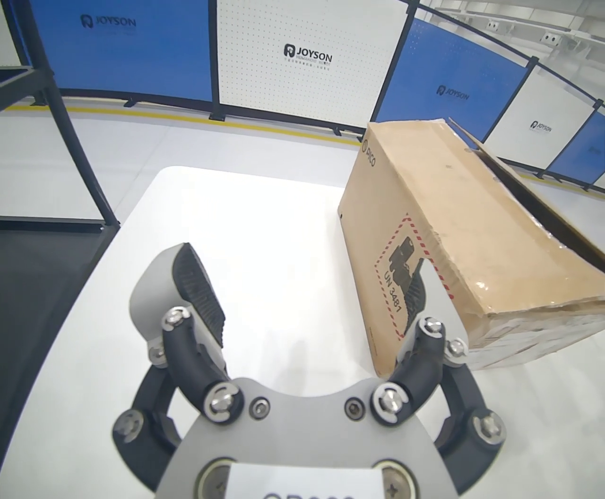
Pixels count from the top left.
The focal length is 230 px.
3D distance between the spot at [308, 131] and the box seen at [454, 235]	2.394 m
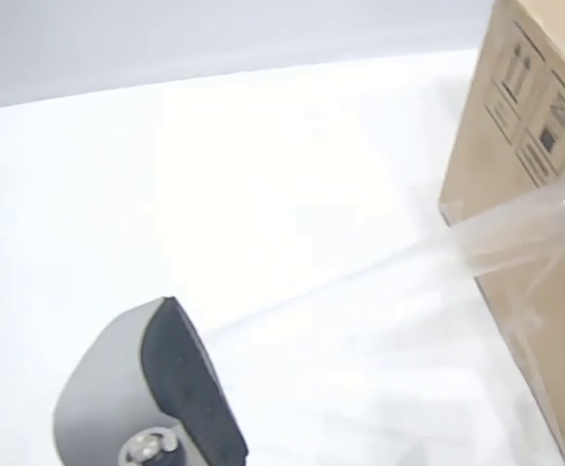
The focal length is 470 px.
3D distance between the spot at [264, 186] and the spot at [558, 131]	0.218 m
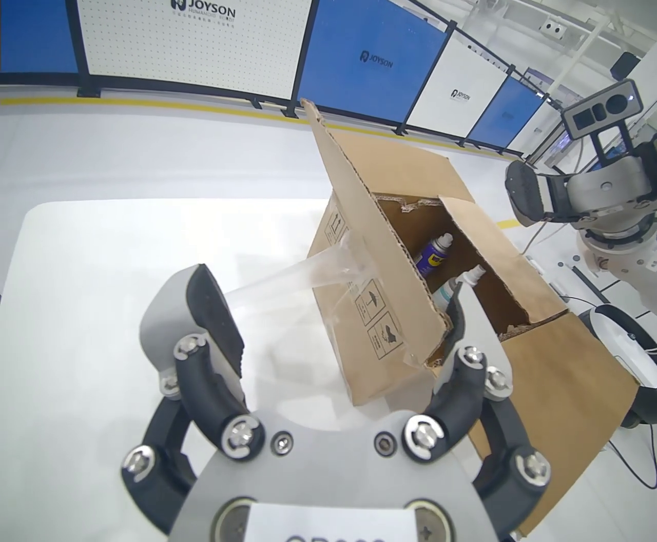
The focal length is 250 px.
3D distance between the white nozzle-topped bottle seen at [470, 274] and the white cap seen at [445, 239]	0.085 m
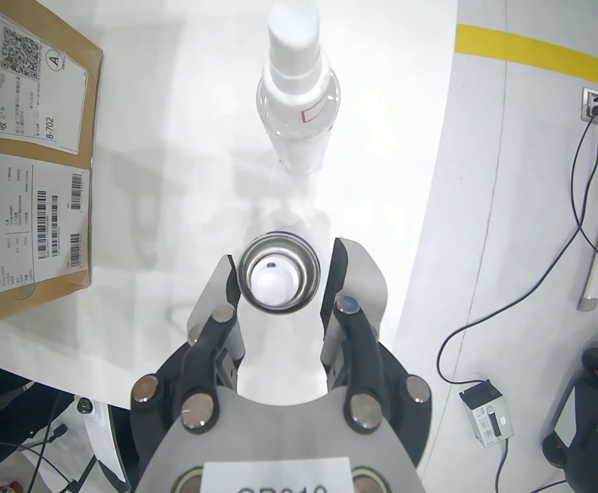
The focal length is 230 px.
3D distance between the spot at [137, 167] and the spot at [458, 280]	1.024 m
